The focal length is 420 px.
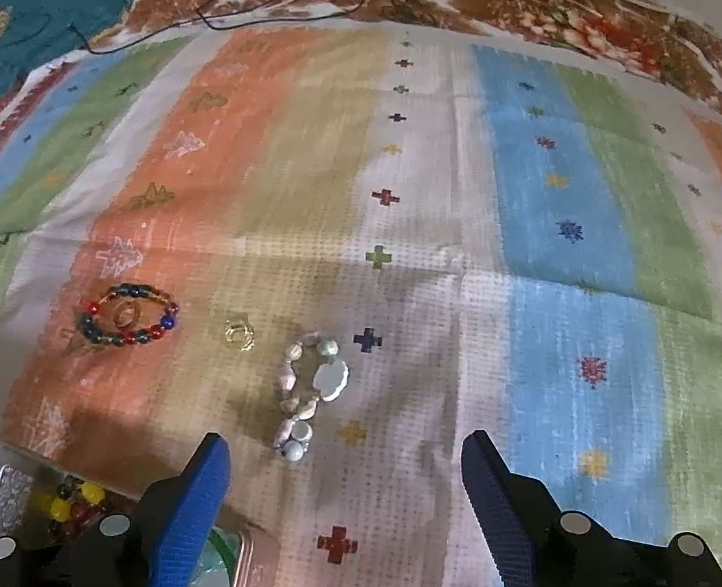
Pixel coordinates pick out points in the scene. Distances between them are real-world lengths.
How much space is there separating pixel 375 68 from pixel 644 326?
0.370 metres

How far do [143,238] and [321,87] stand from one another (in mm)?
236

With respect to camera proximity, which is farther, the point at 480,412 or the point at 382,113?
the point at 382,113

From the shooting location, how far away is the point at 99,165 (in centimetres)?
34.4

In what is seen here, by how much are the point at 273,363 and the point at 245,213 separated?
0.400 feet

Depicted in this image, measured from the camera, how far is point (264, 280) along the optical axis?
26.8 centimetres

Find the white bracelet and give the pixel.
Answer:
[310,394]

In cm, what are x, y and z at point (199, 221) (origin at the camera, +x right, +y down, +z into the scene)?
(-11.9, -5.5, 29.6)

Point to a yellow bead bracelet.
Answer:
(69, 504)

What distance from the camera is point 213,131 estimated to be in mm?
361

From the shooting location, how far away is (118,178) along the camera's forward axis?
0.331 metres

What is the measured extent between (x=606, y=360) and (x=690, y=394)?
0.078 m

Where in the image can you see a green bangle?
[200,577]

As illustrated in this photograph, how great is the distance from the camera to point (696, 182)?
13.99 inches

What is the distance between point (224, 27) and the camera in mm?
512

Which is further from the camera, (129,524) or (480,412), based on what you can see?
(480,412)

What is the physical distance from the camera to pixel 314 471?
7.94 inches

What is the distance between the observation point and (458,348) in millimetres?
240

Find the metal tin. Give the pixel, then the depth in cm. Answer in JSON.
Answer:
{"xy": [11, 473], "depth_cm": 14.4}

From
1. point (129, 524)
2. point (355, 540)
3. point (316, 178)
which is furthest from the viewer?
point (316, 178)

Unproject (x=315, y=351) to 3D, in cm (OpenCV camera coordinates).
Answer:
(-2.6, 3.3, 23.9)
